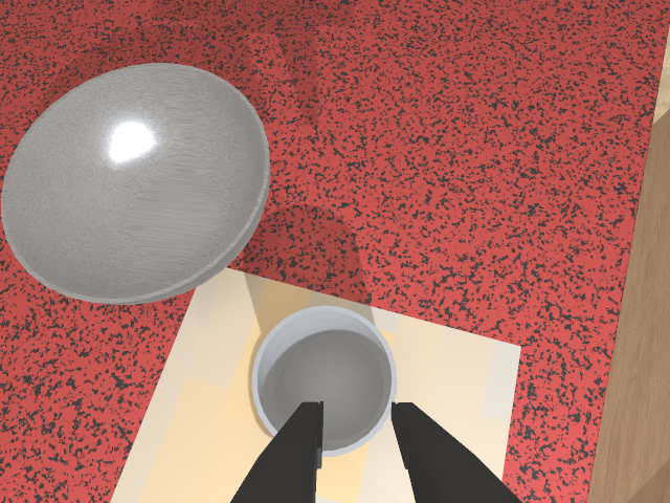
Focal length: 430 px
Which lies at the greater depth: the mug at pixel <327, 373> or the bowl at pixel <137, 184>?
The bowl
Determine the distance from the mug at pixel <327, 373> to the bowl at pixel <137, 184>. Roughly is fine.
Roughly 235 millimetres
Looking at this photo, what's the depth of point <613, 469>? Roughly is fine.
Roughly 929 millimetres
